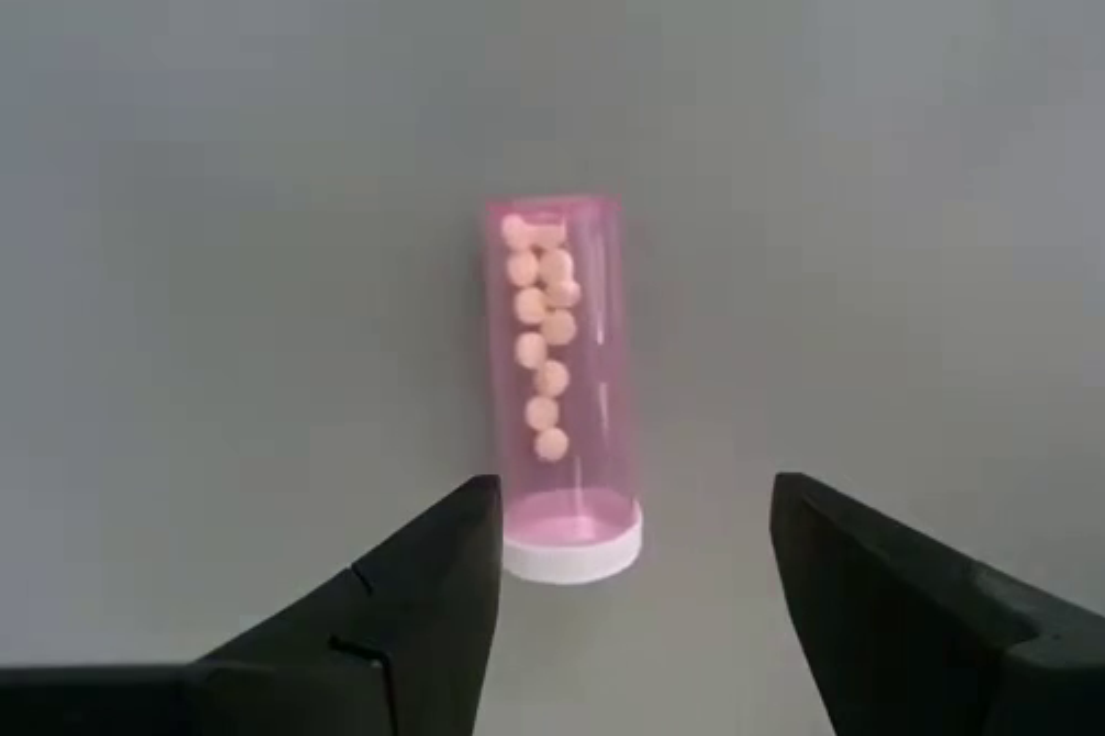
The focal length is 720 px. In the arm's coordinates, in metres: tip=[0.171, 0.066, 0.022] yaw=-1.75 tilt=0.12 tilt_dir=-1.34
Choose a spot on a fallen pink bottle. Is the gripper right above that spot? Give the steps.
Fallen pink bottle: pixel (552, 383)
Where the gripper would land: (635, 460)
Offset right in the image ≈ -0.015 m
Offset up in the image ≈ 0.016 m
Image right, in the arm's axes = (cos(yaw), sin(yaw)) = (cos(-1.75), sin(-1.75)) = (-0.178, -0.984)
Image up, in the arm's axes = (-sin(yaw), cos(yaw)) = (0.984, -0.178)
Move = offset right × image right + offset up × image up = -0.015 × (-0.178, -0.984) + 0.016 × (0.984, -0.178) = (0.018, 0.012) m
Goal = tip + move = (0.171, 0.066) + (0.018, 0.012) = (0.189, 0.078) m
Length of the move = √(0.018² + 0.012²) = 0.022 m
Lined up (within 0.02 m)? 0.022 ≥ 0.02, so no
